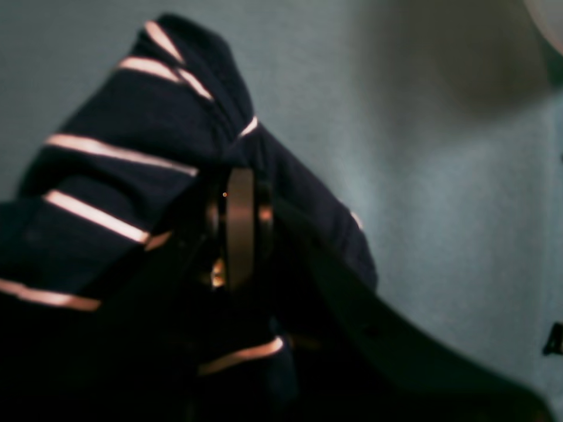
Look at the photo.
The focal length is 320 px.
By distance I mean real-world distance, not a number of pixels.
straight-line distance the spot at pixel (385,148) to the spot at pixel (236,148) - 58 millimeters
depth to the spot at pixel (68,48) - 96 millimeters
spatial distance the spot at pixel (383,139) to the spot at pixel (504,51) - 62 millimeters
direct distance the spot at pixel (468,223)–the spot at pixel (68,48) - 160 millimeters
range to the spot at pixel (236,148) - 104 millimeters
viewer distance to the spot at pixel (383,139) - 126 millimeters
